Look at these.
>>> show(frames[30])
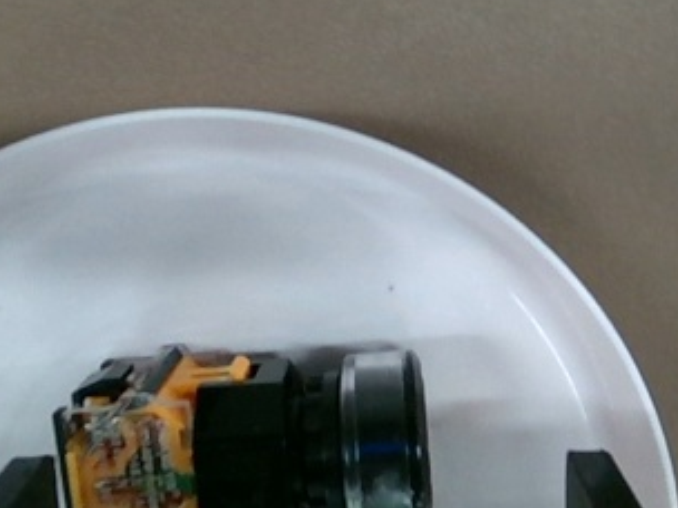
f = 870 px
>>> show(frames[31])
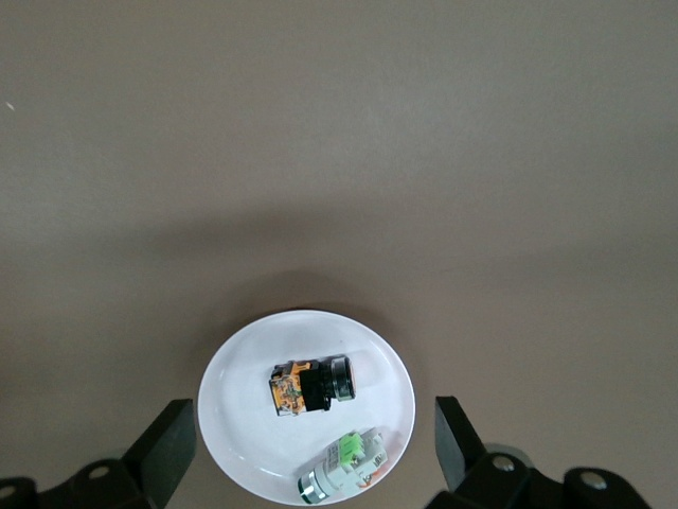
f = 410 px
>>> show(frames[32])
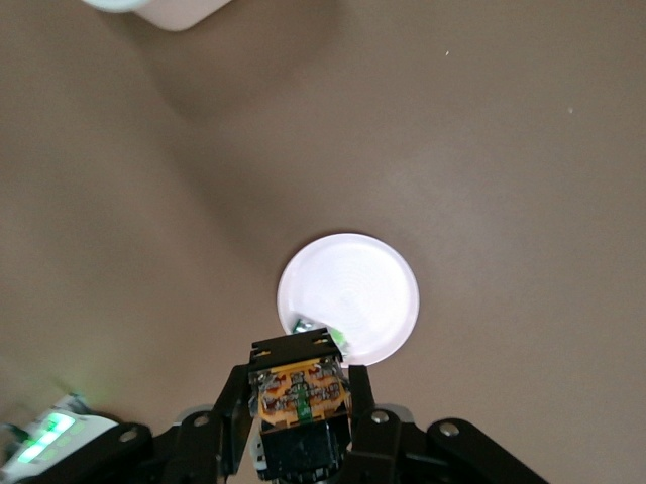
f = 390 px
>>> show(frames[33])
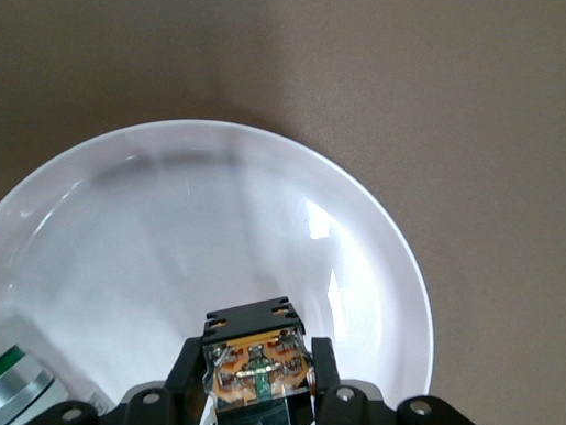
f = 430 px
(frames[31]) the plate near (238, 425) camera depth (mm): 366
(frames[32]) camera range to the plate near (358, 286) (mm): 526
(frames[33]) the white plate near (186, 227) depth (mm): 171
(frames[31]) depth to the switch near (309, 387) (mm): 328
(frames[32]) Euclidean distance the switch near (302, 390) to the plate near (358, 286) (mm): 388
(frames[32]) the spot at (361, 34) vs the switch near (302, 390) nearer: switch near (302, 390)
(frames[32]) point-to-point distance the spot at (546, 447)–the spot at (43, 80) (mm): 853
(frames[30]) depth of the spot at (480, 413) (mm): 185
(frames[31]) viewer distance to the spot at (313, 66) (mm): 311
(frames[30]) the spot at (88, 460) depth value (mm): 163
